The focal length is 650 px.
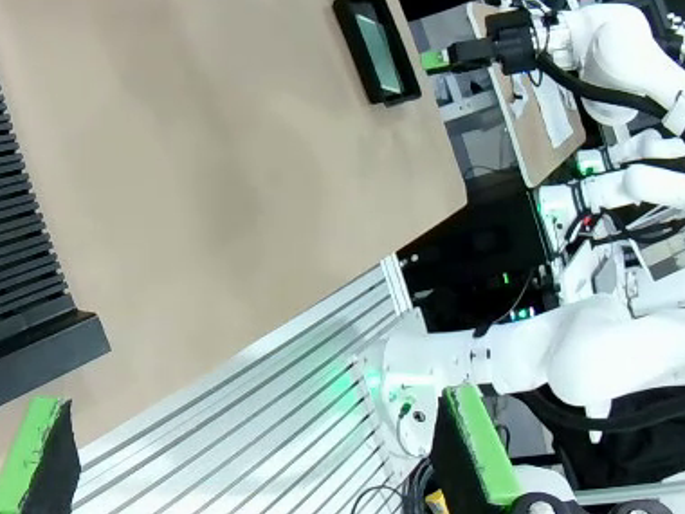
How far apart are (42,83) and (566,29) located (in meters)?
0.69

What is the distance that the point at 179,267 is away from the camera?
577 mm

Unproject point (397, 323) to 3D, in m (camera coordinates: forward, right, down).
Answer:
(1.139, 0.097, 0.116)

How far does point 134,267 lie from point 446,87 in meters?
2.04

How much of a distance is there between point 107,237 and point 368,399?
629 mm

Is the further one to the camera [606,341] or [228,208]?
[606,341]

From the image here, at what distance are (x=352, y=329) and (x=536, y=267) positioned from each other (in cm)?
121.7

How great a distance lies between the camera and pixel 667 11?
4132mm

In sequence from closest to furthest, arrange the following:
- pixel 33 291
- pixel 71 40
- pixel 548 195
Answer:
pixel 33 291 < pixel 71 40 < pixel 548 195

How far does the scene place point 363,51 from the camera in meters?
0.92

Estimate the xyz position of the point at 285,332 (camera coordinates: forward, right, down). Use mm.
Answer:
(905, -78, 106)

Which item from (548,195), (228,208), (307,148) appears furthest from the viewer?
(548,195)

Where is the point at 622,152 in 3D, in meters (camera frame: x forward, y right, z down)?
(2.680, 1.242, -0.440)

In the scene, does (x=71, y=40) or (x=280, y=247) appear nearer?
(x=71, y=40)

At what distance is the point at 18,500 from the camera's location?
100 mm

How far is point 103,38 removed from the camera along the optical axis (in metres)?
0.55

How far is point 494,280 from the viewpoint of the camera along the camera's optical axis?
2.27m

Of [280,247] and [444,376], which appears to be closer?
[280,247]

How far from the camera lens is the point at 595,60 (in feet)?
2.55

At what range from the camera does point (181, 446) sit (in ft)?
2.34

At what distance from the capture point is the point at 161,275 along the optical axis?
557mm

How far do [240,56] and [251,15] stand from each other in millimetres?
73

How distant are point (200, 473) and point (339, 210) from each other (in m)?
0.36
